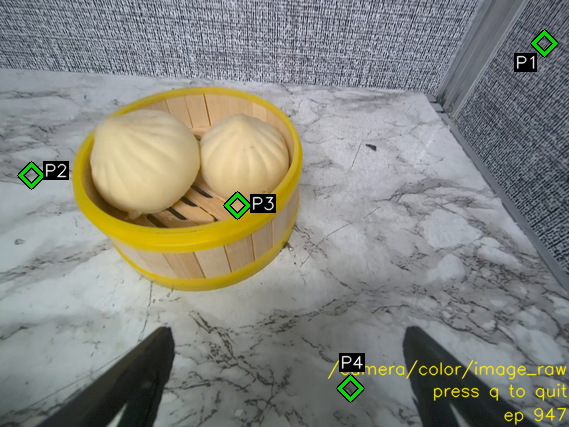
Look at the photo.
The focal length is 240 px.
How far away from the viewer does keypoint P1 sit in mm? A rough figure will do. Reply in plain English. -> Estimated at 268 mm.
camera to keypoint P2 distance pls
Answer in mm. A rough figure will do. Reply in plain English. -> Roughly 248 mm.
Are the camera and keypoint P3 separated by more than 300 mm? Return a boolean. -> false
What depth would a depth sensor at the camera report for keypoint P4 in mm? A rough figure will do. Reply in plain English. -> About 153 mm.
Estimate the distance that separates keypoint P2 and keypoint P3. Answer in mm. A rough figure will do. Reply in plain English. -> It comes to 227 mm.
